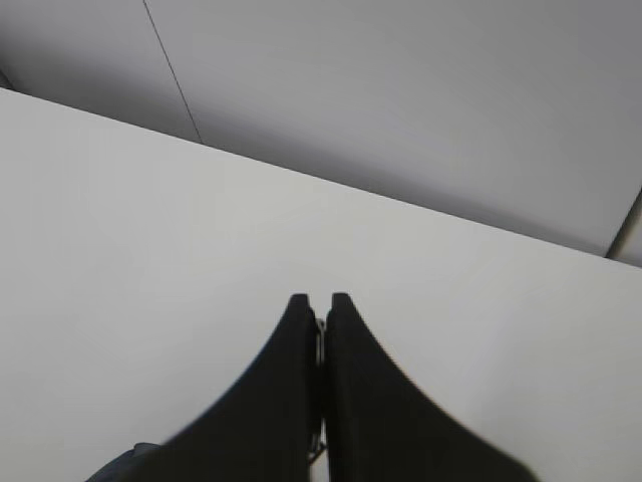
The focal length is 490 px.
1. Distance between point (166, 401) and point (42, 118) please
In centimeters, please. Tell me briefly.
Somewhere around 39.3 centimetres.
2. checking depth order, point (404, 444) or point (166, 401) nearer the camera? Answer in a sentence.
Point (404, 444) is closer to the camera.
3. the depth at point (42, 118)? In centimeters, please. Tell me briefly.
About 55.7 centimetres from the camera.
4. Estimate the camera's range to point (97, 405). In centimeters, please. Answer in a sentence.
I'd say 32.8 centimetres.
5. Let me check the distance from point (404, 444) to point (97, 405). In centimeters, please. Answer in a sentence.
I'd say 32.4 centimetres.
